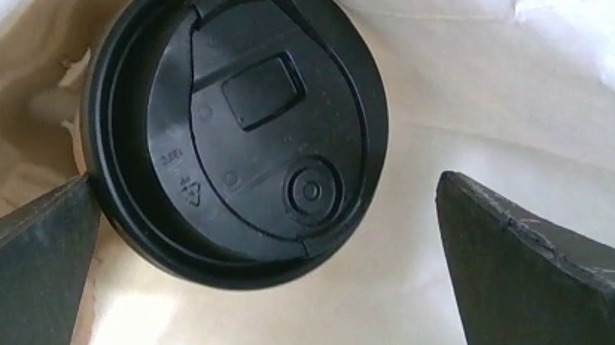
How far apart sideways are the gripper tips and the black lid, and in what direction? Tell me briefly.
=> Roughly 0.8 cm left for the black lid.
How much approach distance remains between the fingertips and the black lid? Tell me briefly.
=> Still 2.5 cm.
